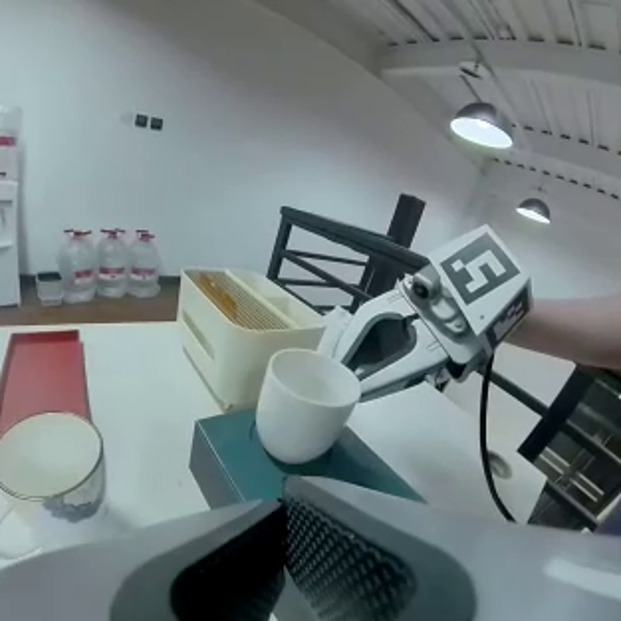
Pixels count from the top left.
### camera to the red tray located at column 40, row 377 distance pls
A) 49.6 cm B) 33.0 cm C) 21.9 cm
B

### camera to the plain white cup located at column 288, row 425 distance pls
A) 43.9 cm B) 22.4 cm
B

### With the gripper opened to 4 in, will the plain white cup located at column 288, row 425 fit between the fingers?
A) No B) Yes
B

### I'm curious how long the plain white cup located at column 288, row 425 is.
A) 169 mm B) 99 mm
B

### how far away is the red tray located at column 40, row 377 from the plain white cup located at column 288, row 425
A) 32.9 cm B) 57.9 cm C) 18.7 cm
A

